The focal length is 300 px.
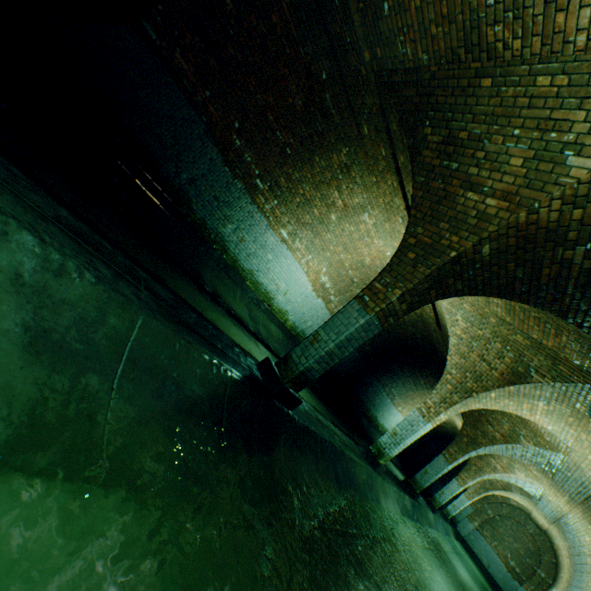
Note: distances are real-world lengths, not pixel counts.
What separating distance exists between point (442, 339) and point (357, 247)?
4603 mm

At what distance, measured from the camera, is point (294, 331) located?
1105cm

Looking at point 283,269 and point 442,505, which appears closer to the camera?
point 283,269

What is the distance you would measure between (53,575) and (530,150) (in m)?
4.94

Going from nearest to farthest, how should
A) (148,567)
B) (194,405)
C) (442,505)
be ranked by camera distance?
(148,567), (194,405), (442,505)

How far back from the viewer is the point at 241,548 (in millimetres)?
2398

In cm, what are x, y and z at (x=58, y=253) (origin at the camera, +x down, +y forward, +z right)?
(-30, 208, -166)

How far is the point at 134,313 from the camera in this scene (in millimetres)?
2484

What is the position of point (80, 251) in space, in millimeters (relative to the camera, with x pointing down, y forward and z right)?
(-348, 2348, -1706)

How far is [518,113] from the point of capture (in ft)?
10.5

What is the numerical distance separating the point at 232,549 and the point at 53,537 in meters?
1.40

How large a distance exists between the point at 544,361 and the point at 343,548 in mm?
5170

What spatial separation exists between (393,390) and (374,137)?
14.5 meters

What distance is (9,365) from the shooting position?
62.4 inches

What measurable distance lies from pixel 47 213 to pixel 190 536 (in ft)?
8.60

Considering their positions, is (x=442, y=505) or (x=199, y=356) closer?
(x=199, y=356)

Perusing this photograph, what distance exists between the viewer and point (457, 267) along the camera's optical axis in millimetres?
4062

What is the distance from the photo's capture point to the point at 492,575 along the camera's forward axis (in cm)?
1872

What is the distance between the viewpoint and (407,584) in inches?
212

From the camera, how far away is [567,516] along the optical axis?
472 inches

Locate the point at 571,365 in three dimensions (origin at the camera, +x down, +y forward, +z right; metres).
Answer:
(1.28, 5.44, 5.07)

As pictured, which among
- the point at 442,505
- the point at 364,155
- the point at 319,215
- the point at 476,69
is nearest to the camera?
the point at 476,69
